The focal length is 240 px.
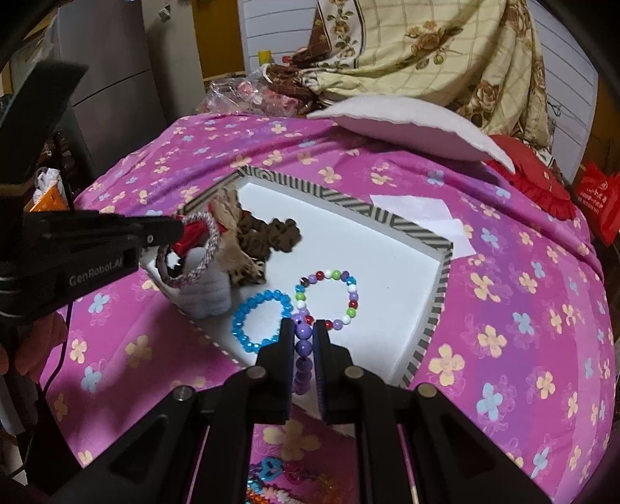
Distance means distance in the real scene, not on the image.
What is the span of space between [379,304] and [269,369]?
17.7 cm

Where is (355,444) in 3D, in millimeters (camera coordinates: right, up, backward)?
(46, -146, -149)

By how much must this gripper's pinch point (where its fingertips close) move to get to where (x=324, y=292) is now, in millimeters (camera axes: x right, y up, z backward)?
(25, 9, -113)

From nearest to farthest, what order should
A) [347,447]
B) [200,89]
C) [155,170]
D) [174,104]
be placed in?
[347,447] < [155,170] < [200,89] < [174,104]

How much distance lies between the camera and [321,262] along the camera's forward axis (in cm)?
26.6

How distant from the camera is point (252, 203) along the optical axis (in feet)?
1.123

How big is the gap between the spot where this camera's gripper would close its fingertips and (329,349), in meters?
0.042

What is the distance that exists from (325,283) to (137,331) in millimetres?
223

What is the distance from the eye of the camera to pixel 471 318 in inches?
8.23

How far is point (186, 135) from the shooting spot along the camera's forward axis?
586 mm

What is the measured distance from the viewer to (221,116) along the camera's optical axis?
0.685 m

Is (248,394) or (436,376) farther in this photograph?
(436,376)

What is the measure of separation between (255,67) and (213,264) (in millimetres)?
1210

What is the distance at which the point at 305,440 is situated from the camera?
155 mm

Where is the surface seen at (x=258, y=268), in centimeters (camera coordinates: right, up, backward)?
(-4.1, -0.4, -23.5)

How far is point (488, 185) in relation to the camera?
1.069ft

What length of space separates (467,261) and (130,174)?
76.4cm

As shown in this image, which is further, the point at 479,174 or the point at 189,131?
the point at 189,131

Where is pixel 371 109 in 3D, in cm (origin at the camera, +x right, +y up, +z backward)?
(13.9, 29.7, -36.7)

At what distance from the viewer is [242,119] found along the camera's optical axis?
657mm

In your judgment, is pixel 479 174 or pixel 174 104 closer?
pixel 479 174

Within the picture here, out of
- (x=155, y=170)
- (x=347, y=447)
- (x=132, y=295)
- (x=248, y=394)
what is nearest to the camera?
(x=248, y=394)

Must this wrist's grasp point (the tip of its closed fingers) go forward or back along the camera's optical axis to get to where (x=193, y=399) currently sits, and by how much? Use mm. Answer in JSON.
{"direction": "back", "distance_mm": 71}

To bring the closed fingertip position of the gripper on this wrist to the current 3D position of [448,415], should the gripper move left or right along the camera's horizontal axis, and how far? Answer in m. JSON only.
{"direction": "right", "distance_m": 0.042}

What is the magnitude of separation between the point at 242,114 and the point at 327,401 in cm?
87.0

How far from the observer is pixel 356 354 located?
0.650ft

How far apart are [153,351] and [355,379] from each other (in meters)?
0.228
